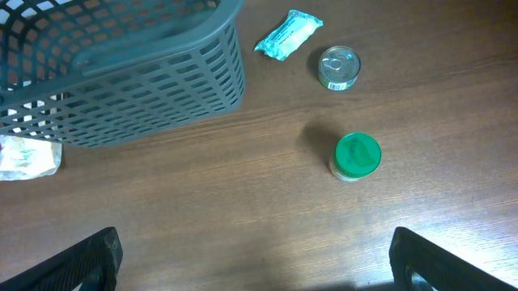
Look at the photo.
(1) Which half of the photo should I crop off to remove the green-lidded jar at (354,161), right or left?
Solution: right
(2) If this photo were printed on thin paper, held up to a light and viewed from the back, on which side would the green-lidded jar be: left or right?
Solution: left
